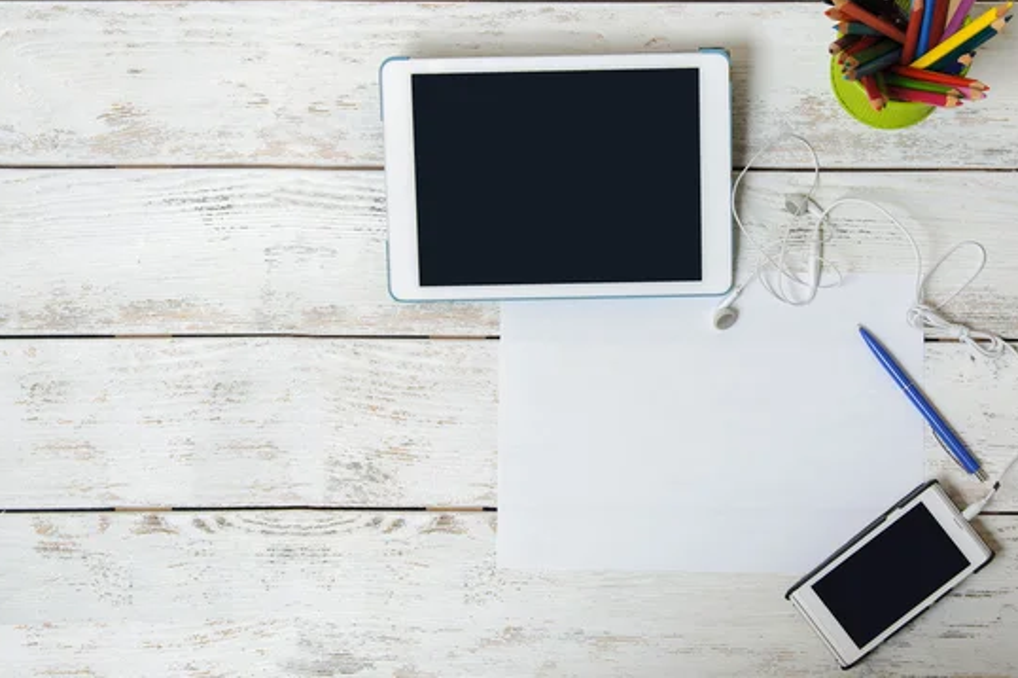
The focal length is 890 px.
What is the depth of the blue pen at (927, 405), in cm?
73.2
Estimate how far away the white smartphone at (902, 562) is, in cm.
72.6
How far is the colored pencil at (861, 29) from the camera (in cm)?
63.6
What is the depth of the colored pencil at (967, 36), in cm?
61.8
